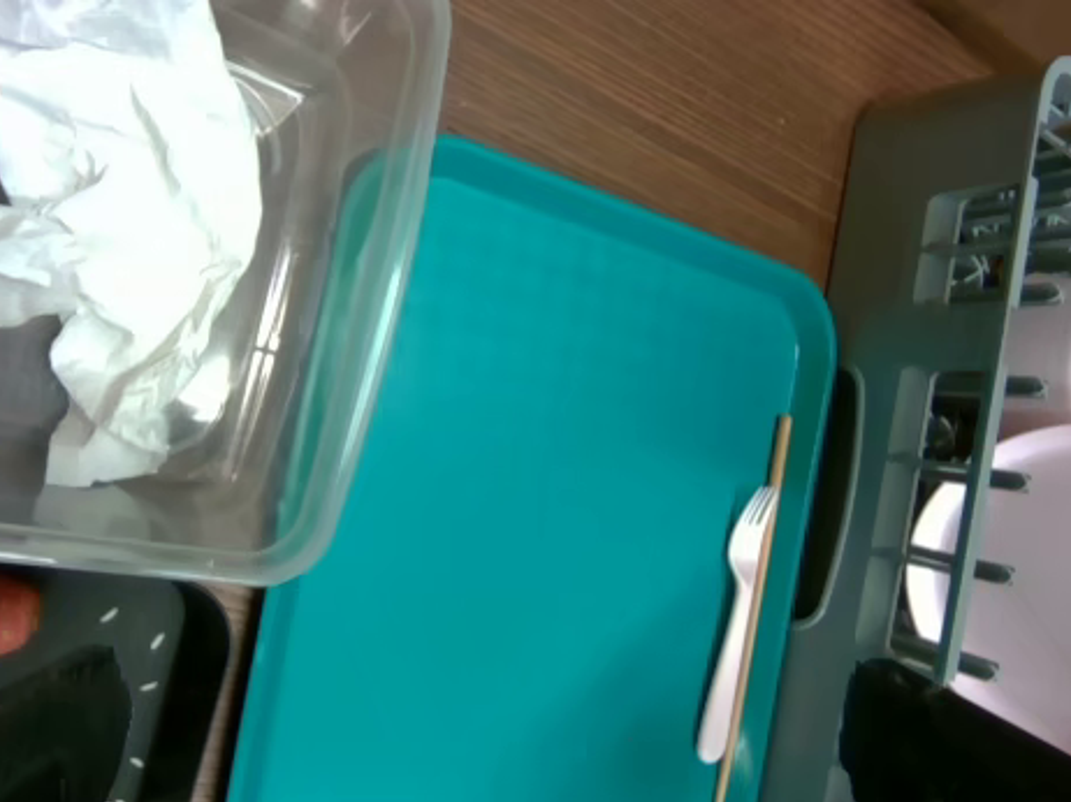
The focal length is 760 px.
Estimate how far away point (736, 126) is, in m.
0.412
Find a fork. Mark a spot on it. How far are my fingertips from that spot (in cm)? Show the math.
Where the fingertips would meet: pixel (478, 686), depth ≈ 9.5 cm
Fork: pixel (745, 548), depth ≈ 42.7 cm
Forward = object depth - fingertip depth = 42.7 - 9.5 = 33.2 cm
Right of the fingertips ≈ 14.8 cm
Down from the fingertips ≈ 3.9 cm
Total distance = sqrt(forward^2 + right^2 + down^2) = sqrt(33.2^2 + 14.8^2 + 3.9^2) = 36.6 cm
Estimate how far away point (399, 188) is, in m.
0.214
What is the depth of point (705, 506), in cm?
41.7
